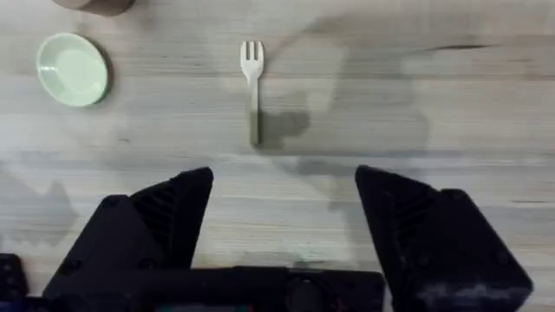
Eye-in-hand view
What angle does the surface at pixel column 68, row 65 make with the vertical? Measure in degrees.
89
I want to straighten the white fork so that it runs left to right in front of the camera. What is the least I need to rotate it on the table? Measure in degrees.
90
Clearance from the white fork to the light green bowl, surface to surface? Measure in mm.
145
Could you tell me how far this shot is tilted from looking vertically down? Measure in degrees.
17
